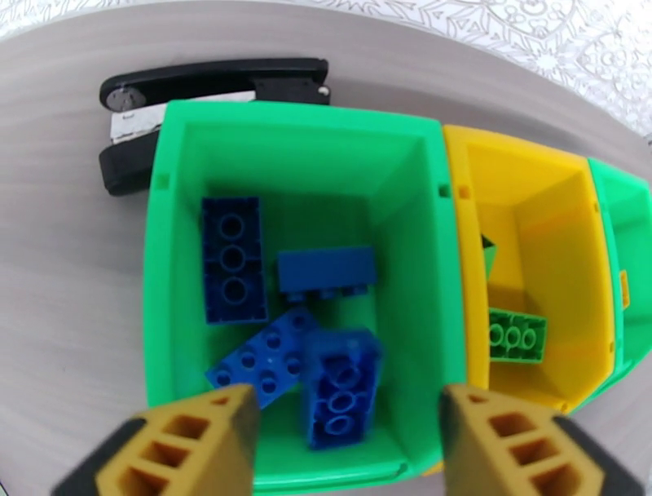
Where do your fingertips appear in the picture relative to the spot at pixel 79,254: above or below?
The fingertips appear below the spot at pixel 79,254 in the picture.
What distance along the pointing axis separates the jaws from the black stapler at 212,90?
The along-axis distance from the fingertips to the black stapler at 212,90 works out to 14.1 cm.
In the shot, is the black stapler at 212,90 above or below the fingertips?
The black stapler at 212,90 appears above the fingertips in the shot.
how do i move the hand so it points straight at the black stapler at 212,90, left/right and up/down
To face the black stapler at 212,90 head-on, the hand should translate 7.9 cm to the left and 8.0 cm up.
